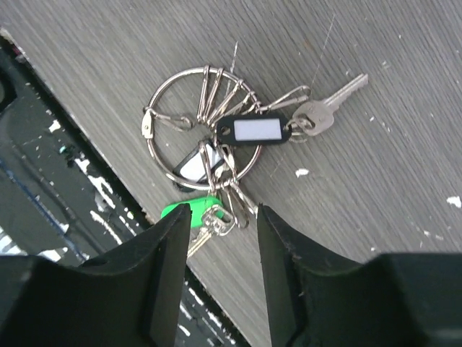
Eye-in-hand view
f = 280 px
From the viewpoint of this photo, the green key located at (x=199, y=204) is 21 centimeters away.
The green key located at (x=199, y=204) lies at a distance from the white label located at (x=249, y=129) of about 7 centimeters.
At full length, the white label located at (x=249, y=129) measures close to 3 centimeters.
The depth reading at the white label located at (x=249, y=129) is 18 centimeters.
